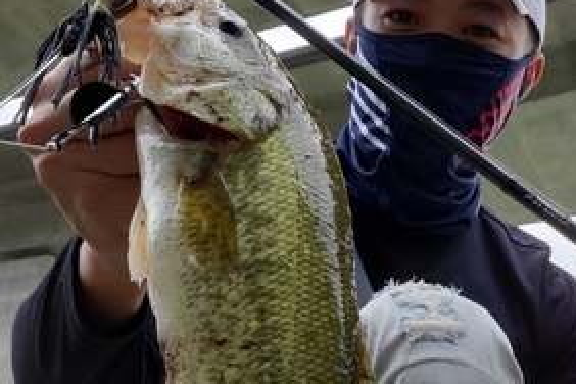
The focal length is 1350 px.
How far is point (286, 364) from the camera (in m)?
0.980
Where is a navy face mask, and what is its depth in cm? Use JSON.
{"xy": [409, 148], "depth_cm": 153.4}
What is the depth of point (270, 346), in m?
0.980
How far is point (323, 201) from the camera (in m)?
1.032
